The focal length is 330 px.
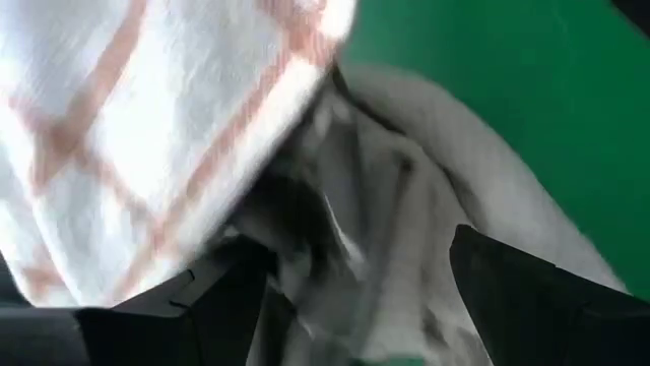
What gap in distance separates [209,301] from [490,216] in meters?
0.14

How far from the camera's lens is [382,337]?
16.0 centimetres

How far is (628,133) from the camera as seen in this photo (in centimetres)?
17.2

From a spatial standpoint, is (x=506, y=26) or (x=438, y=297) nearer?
(x=438, y=297)

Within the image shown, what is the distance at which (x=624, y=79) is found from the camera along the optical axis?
183mm

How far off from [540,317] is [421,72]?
20.2 centimetres

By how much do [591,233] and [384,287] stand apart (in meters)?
0.11

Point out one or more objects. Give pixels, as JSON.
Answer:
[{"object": "checked towel", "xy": [132, 132]}]

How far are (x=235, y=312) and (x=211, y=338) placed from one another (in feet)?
0.04

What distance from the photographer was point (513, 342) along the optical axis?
75 mm

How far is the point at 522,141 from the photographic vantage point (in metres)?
0.19

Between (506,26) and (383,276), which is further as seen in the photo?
(506,26)

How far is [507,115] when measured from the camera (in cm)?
20.1

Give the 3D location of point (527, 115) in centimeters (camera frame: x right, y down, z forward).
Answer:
(12.1, -4.3, 19.7)

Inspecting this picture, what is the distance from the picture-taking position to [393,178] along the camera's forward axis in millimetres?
171

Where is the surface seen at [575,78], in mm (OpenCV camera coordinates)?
(147, -64, 193)

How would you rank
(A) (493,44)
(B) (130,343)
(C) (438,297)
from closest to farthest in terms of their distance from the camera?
1. (B) (130,343)
2. (C) (438,297)
3. (A) (493,44)

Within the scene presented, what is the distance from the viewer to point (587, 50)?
0.644 ft
